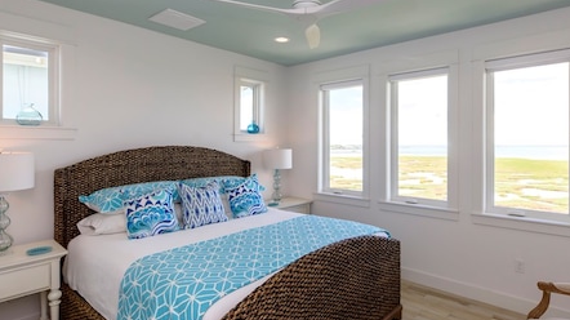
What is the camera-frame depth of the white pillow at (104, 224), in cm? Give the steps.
Edges: (76, 224), (125, 223)
Physical span across the view ≈ 38.4 cm
Span in pixels = √((125 - 76)² + (224 - 223)²) = 49 px
Focal length ≈ 340 px
Distance = focal length × physical span / span in pixels = 340 × 38.4 / 49 = 266.4 cm
